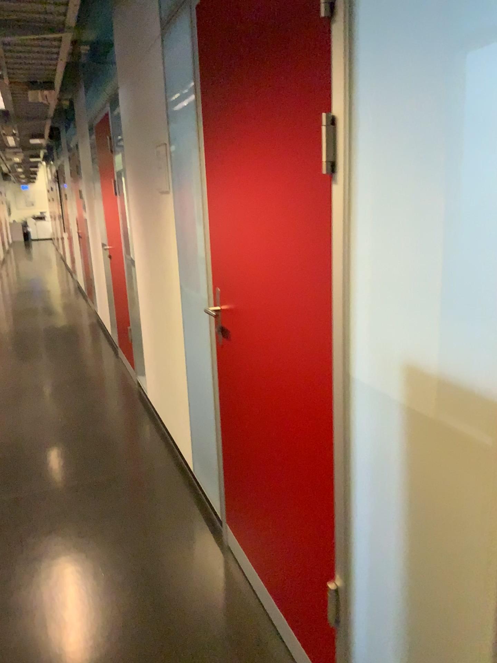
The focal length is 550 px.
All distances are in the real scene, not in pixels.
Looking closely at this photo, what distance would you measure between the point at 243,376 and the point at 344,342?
717 mm

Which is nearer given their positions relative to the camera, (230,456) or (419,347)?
(419,347)

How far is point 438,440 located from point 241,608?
1.36 meters

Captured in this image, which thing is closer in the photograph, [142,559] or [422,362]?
[422,362]

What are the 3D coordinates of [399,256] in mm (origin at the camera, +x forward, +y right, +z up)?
(1003, 274, 136)

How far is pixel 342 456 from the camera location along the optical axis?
1.30m

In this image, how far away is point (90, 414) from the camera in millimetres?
3865

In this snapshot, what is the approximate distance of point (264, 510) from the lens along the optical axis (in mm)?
1871

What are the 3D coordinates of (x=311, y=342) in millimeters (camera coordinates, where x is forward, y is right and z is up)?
(1376, 156, -27)

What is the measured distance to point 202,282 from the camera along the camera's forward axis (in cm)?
235

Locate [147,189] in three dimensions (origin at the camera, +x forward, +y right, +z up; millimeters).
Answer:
(3147, -577, 814)

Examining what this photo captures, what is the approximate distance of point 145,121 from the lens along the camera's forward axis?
3.04 m

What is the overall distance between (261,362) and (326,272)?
1.80ft

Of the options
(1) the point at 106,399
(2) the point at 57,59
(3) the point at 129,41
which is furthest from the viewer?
(1) the point at 106,399

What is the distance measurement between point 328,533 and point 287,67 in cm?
115

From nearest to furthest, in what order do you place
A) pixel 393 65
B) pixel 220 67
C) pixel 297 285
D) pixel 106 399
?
1. pixel 393 65
2. pixel 297 285
3. pixel 220 67
4. pixel 106 399

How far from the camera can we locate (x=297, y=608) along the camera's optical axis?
1691mm

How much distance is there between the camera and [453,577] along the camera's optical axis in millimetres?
972

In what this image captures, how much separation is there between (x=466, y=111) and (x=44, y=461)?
3027 mm

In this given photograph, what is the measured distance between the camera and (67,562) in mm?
2302

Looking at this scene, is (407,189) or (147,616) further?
(147,616)

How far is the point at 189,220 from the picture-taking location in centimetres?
235

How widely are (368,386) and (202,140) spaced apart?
49.8 inches
